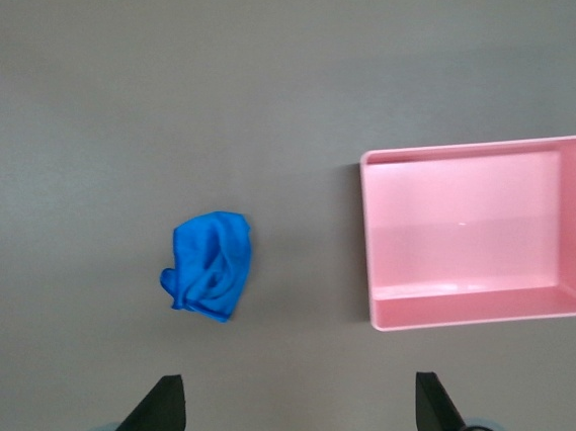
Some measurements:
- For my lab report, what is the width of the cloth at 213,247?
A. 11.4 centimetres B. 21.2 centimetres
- A
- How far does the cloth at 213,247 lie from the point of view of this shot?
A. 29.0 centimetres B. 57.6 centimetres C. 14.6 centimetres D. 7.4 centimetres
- B
